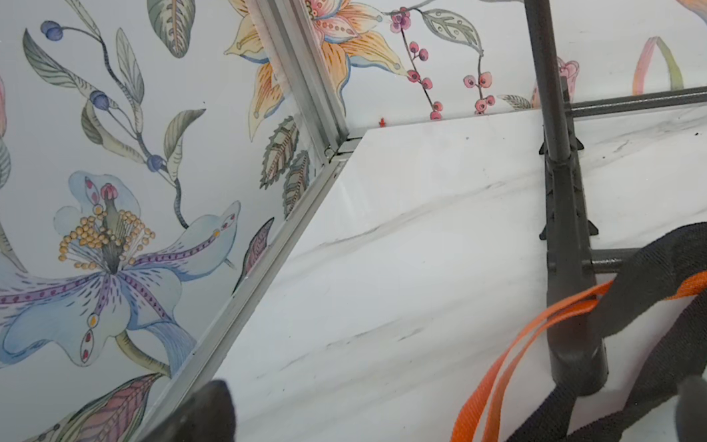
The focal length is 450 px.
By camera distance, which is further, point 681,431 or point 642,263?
point 642,263

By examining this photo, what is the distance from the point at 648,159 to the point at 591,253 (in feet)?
0.423

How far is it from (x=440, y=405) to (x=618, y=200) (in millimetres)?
179

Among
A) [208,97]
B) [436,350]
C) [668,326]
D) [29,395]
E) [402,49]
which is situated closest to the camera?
[668,326]

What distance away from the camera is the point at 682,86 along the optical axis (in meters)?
0.388

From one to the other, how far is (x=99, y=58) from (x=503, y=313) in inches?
12.50

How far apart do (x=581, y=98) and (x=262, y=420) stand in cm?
39.9

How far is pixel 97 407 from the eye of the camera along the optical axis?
359 mm

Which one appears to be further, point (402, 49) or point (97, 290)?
point (402, 49)

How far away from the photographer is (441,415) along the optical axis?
0.234 metres

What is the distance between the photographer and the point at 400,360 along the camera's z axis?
0.268 metres

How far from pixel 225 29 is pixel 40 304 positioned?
25.0 centimetres

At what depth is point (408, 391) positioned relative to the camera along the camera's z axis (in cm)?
25.1

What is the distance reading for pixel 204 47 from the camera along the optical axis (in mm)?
423

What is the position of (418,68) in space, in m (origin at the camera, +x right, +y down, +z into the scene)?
(0.074, -0.162, 0.489)

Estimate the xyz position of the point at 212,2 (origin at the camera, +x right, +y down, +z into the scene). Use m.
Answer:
(-0.124, -0.189, 0.428)

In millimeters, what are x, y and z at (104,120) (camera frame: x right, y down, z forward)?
(-166, -69, 353)

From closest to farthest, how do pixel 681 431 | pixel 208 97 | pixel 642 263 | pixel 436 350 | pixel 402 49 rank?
pixel 681 431
pixel 642 263
pixel 436 350
pixel 208 97
pixel 402 49

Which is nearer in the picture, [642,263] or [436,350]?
[642,263]

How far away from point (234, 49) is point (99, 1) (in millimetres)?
122

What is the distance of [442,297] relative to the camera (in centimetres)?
28.9

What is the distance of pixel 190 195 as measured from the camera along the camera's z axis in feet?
1.359

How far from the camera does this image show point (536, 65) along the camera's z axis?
265 mm
